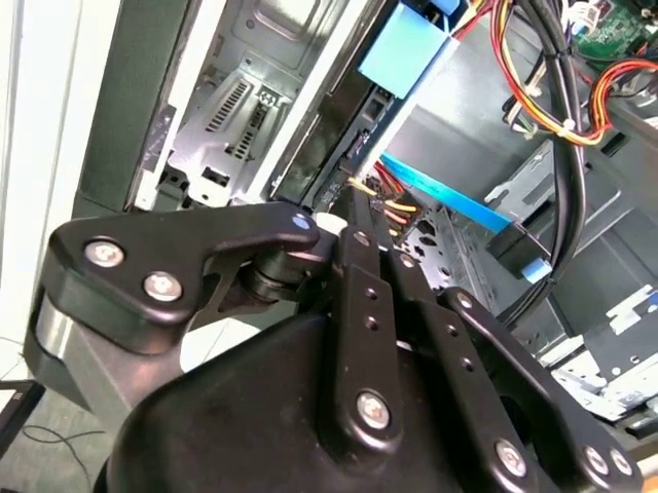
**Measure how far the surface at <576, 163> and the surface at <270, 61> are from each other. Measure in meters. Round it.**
0.21 m

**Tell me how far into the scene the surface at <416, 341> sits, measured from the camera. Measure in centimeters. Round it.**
10 cm

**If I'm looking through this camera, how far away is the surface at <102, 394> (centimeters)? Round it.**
7 cm

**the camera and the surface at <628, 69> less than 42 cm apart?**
yep

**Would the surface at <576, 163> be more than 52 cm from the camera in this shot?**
nope

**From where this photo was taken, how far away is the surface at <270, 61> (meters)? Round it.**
0.29 m

